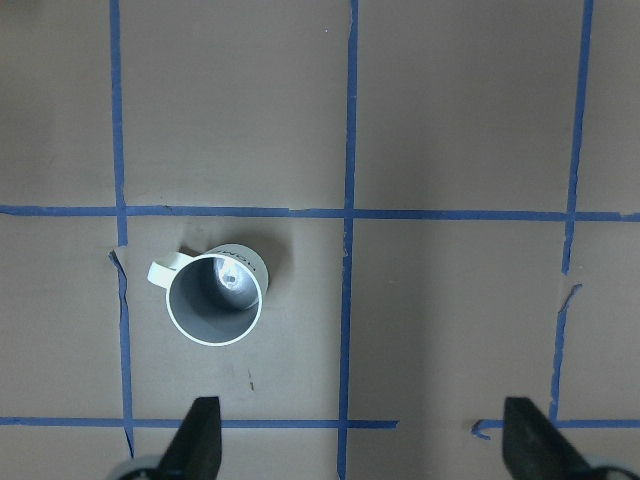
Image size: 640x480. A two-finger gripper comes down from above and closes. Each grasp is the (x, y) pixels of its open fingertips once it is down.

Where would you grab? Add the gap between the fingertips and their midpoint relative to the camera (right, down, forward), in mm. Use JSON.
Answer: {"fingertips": [[208, 243], [262, 322]], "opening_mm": 90, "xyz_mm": [-83, 42, 434]}

